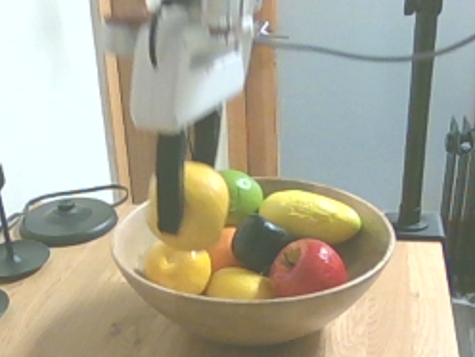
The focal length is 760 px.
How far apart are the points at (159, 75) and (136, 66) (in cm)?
1.9
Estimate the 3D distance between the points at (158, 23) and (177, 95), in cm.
5.1
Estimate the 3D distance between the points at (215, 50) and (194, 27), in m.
0.07
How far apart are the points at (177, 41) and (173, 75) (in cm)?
2.4
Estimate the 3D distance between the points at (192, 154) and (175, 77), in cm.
15.9
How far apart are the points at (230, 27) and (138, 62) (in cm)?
10.0
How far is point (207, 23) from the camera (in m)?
0.58
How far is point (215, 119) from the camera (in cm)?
67.8
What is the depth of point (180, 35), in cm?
53.6
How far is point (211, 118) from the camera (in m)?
0.68
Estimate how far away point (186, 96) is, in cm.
57.1
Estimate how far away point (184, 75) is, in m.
0.56
